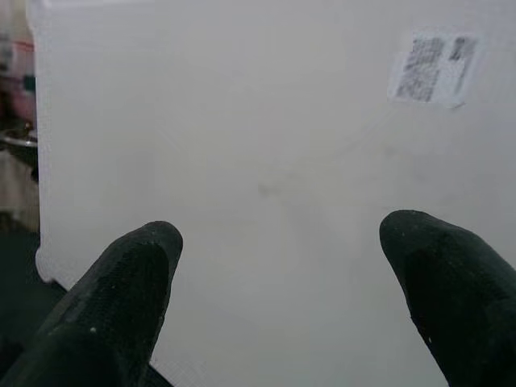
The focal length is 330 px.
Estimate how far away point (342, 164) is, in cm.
30.2
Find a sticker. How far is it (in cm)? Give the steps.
Pixel: (434, 68)
Edge pixels: (431, 103), (439, 34)
Span in pixels = √((439 - 431)² + (103 - 34)²) = 69 px
Physical span ≈ 5.1 cm
Distance from the camera = focal length · physical span / span in pixels = 330 · 5.1 / 69 = 24.4 cm
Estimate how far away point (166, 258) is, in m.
0.085
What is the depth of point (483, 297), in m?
0.063
